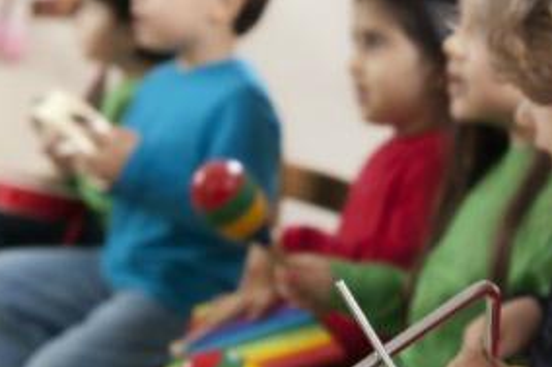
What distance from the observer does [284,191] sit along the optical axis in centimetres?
176

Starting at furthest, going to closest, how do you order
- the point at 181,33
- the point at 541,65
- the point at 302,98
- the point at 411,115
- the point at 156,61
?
the point at 302,98 → the point at 156,61 → the point at 181,33 → the point at 411,115 → the point at 541,65

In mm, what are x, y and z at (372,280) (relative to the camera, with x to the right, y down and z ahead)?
(102, 103, 1327)

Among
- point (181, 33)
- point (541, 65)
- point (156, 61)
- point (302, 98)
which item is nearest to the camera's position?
point (541, 65)

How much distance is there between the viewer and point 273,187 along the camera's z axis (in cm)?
165

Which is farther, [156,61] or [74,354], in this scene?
[156,61]

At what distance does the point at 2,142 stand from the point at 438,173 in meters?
2.29

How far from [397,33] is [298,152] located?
2.44 metres

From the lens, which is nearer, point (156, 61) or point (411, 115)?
point (411, 115)

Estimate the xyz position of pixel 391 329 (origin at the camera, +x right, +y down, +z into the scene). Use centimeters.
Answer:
(12, 16, 135)

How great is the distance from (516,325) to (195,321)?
54 centimetres

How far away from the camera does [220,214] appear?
1351 millimetres

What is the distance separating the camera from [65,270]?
5.91 ft

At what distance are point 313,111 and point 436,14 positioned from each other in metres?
2.42

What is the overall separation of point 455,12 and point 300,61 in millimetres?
2400

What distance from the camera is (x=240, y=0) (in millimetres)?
1812

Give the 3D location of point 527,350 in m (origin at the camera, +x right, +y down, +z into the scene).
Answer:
(0.21, 0.14, 1.01)

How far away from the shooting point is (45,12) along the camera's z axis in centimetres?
350

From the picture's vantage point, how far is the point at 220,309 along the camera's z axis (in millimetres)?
1404

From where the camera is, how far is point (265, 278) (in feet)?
4.66

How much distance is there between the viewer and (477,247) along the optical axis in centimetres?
115

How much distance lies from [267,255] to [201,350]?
0.15 meters

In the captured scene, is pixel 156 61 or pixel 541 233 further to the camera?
pixel 156 61
